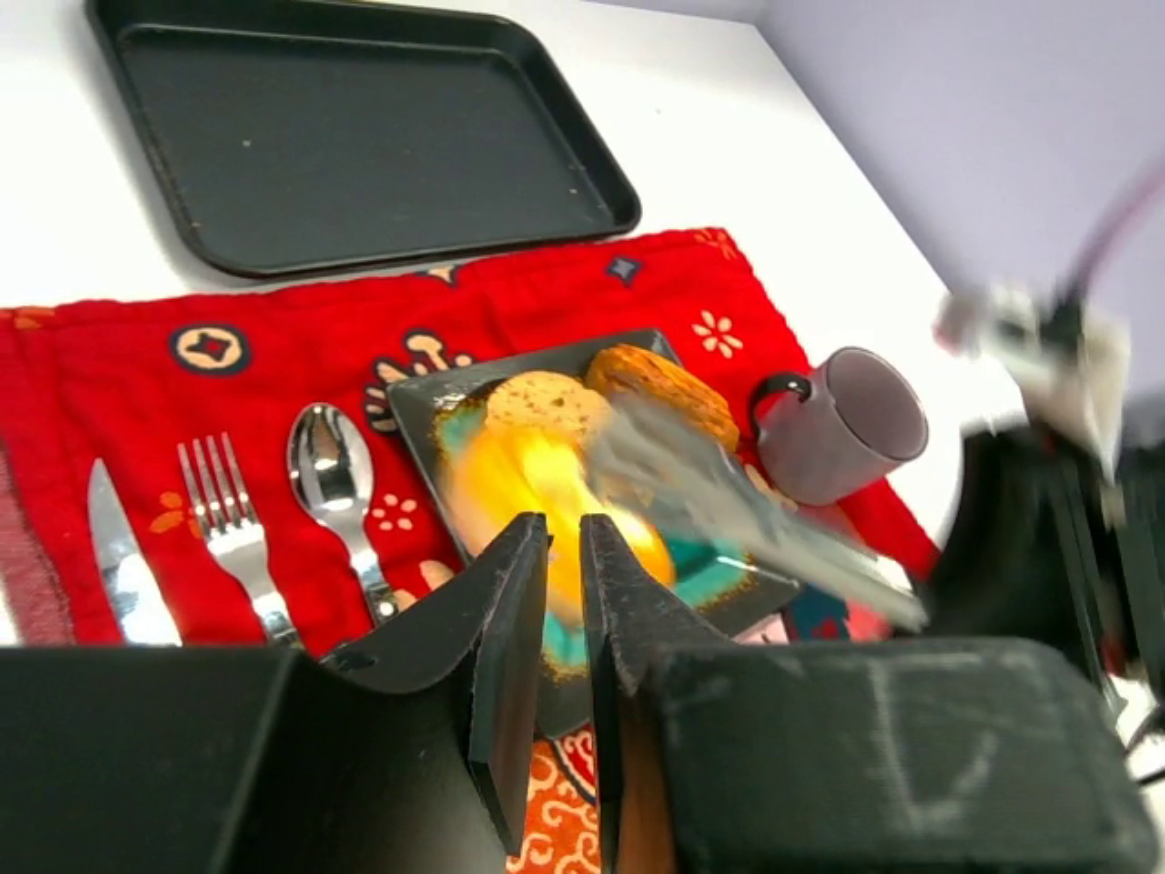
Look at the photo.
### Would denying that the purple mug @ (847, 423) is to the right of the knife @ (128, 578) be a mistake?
yes

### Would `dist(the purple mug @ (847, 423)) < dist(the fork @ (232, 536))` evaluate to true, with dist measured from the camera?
no

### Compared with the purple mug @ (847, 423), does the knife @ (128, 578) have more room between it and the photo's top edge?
yes

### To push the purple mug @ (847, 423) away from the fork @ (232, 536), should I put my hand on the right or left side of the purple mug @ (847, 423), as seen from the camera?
left

